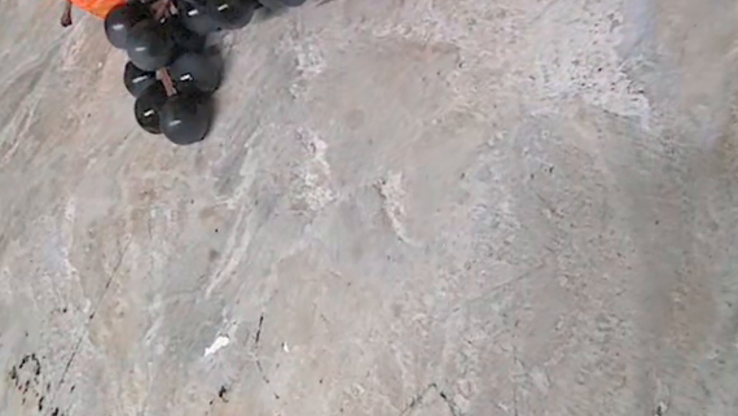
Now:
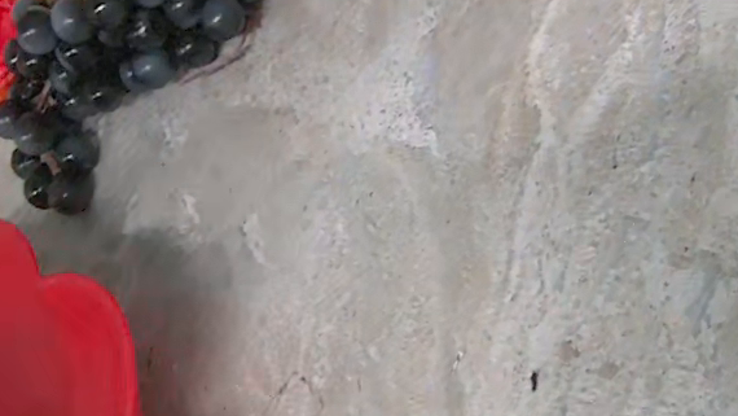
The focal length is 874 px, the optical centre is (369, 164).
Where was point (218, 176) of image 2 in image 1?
[356, 121]
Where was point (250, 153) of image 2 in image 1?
[399, 97]
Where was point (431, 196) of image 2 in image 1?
[638, 184]
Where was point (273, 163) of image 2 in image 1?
[427, 113]
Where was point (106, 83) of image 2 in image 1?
out of view
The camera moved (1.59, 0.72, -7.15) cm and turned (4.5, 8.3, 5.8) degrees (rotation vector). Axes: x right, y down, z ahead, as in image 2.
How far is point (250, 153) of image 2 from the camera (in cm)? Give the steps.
Same point in image 1: (399, 97)
Lens distortion: small
With the camera's turn undone = (399, 97) rotated by (-4.5, -8.3, -5.8) degrees = (269, 169)
Parallax in x = 269 - 250 = 19 px
Pixels from centre = 269 - 369 = -100 px
Depth = (focal length · move right - pixels from centre · move ahead) / parallax = (874 · 1.59 - (-100) · (-7.15)) / 19 = (1389.66 - 715) / 19 = 674.66 / 19 = 35.5 cm
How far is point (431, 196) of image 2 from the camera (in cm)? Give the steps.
Same point in image 1: (638, 184)
Lens distortion: small
With the camera's turn undone = (638, 184) rotated by (-4.5, -8.3, -5.8) degrees = (509, 231)
Parallax in x = 509 - 431 = 78 px
Pixels from centre = 509 - 369 = 140 px
Depth = (focal length · move right - pixels from centre · move ahead) / parallax = (874 · 1.59 - 140 · (-7.15)) / 78 = (1389.66 - (-1001)) / 78 = 2390.66 / 78 = 30.6 cm
